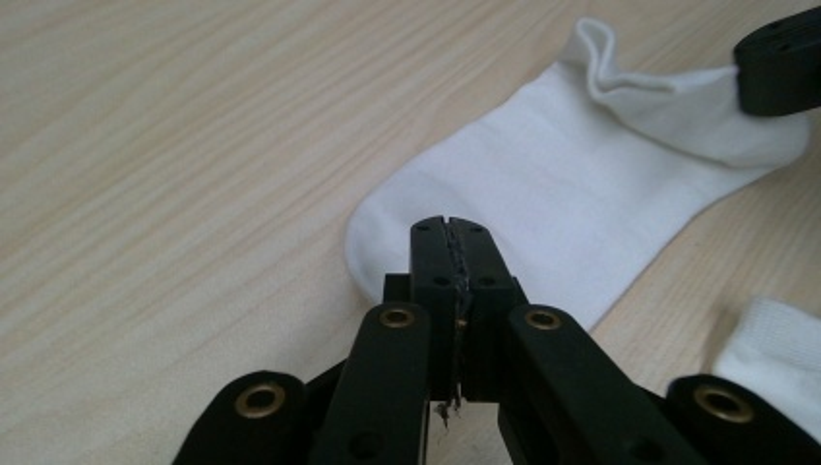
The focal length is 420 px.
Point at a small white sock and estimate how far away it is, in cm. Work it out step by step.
Position in the image: (589, 167)
Edges: (502, 105), (640, 273)
Span in pixels = √((640 − 502)² + (273 − 105)²) = 217 px
True span ≈ 8.3 cm
Distance from the camera = focal length × true span / span in pixels = 420 × 8.3 / 217 = 16.1 cm
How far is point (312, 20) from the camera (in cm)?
19.4
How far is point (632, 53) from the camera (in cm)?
19.4
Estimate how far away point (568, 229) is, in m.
0.148
